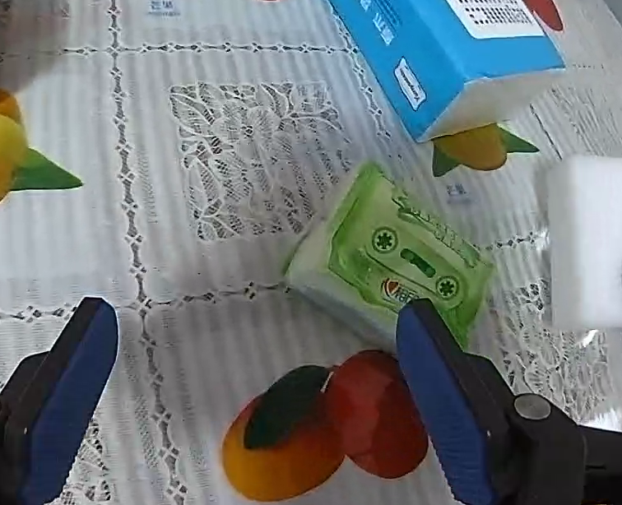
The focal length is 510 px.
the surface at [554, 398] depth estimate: 22.1 centimeters.
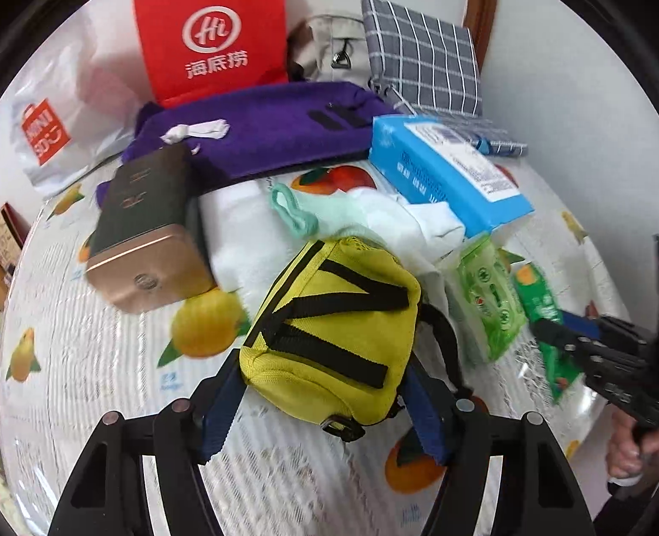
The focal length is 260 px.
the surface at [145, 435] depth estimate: 5.4 centimeters.
